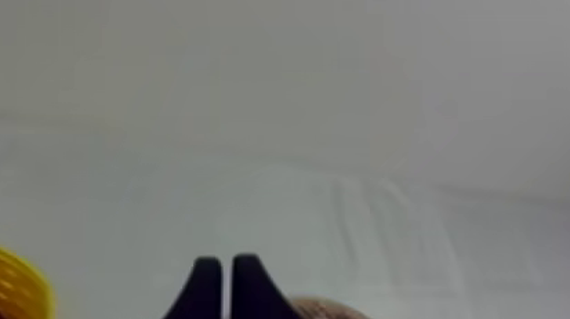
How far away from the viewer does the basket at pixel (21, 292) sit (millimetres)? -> Somewhere near 452 mm.
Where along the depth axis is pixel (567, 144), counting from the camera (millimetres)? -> That's 930 mm.
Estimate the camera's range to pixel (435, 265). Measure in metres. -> Looks like 0.804 m.
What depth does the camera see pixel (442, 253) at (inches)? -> It's about 32.6 in away.
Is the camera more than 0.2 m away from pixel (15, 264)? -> Yep
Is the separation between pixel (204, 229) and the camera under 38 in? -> Yep
